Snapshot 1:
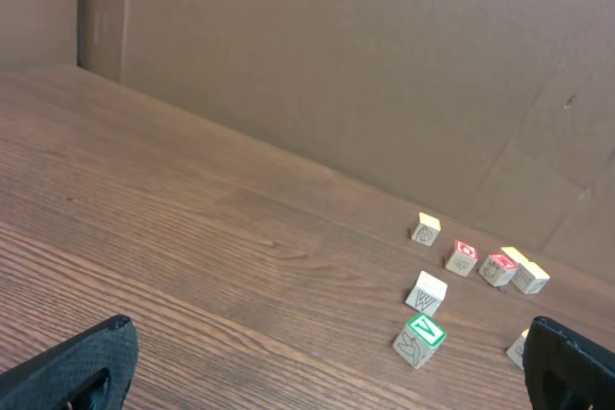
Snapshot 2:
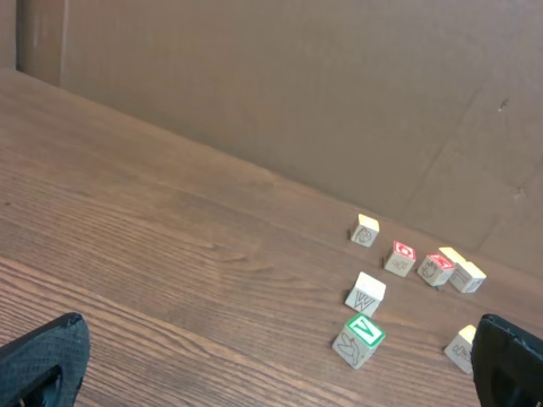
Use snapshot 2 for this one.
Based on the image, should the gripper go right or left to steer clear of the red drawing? Left
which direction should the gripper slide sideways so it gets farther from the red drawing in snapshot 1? Left
